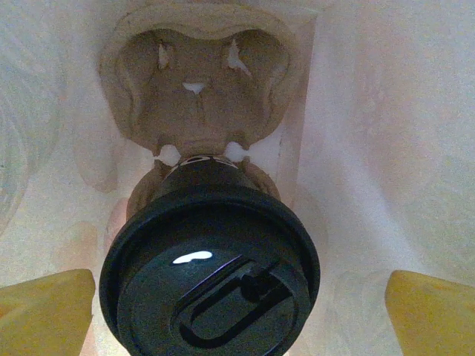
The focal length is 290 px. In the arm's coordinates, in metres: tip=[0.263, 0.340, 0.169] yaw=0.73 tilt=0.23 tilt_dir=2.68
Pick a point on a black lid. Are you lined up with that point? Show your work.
Black lid: pixel (211, 271)
Spot straight below the gripper: (241, 284)
Error right in the image ≈ -0.008 m
Error up in the image ≈ 0.012 m
Image right, in the arm's axes = (cos(yaw), sin(yaw)) = (cos(0.73), sin(0.73)) = (0.745, 0.667)
Image up, in the arm's axes = (-sin(yaw), cos(yaw)) = (-0.667, 0.745)
Move = error right × image right + error up × image up = -0.008 × (0.745, 0.667) + 0.012 × (-0.667, 0.745) = (-0.014, 0.004) m
New position = tip + move = (0.263, 0.340) + (-0.014, 0.004) = (0.249, 0.344) m
Length of the move = √((-0.014)² + 0.004²) = 0.015 m
Lined up (within 0.02 m)? 0.015 < 0.02, so yes
